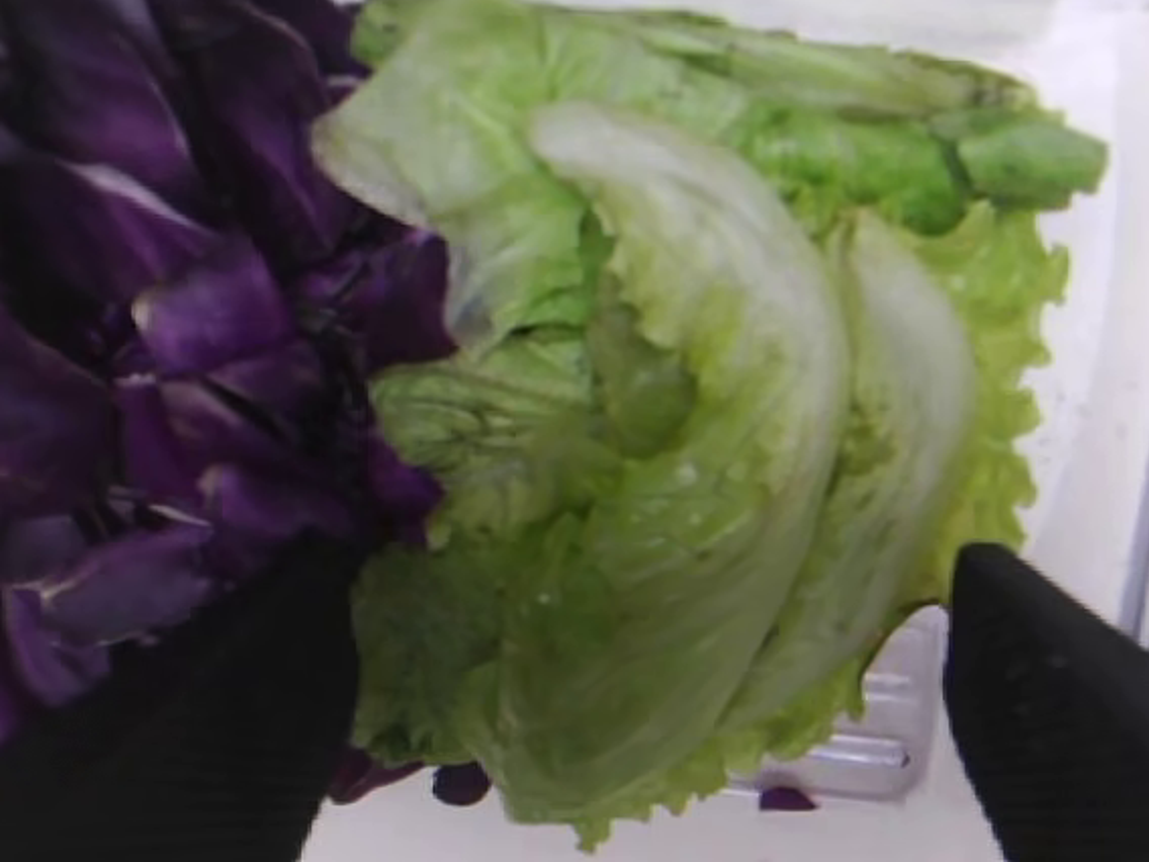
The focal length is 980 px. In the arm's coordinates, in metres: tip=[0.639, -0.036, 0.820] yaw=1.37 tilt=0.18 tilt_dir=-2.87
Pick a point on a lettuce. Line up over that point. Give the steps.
Lettuce: pixel (668, 478)
Going straight down, the gripper lands at: (654, 597)
Gap right in the image: about 0.002 m
Gap up in the image: about 0.015 m
Image right, in the arm's axes = (cos(yaw), sin(yaw)) = (cos(1.37), sin(1.37)) = (0.199, 0.980)
Image up, in the arm's axes = (-sin(yaw), cos(yaw)) = (-0.980, 0.199)
Move = gap right * image right + gap up * image up = 0.002 * (0.199, 0.980) + 0.015 * (-0.980, 0.199) = (-0.014, 0.005) m
New position = tip + move = (0.639, -0.036) + (-0.014, 0.005) = (0.625, -0.031) m
Distance to move = sqrt((-0.014)^2 + 0.005^2) = 0.015 m
Lined up to begin with (within 0.02 m)? 0.015 < 0.02, so yes
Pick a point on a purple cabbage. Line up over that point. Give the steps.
Purple cabbage: pixel (164, 296)
Going straight down, the gripper lands at: (654, 597)
Gap right in the image: about -0.064 m
Gap up in the image: about 0.036 m
Image right, in the arm's axes = (cos(yaw), sin(yaw)) = (cos(1.37), sin(1.37)) = (0.199, 0.980)
Image up, in the arm's axes = (-sin(yaw), cos(yaw)) = (-0.980, 0.199)
Move = gap right * image right + gap up * image up = -0.064 * (0.199, 0.980) + 0.036 * (-0.980, 0.199) = (-0.048, -0.056) m
New position = tip + move = (0.639, -0.036) + (-0.048, -0.056) = (0.591, -0.092) m
Distance to move = sqrt((-0.048)^2 + (-0.056)^2) = 0.074 m
Lined up to begin with (within 0.02 m)? 0.074 >= 0.02, so no
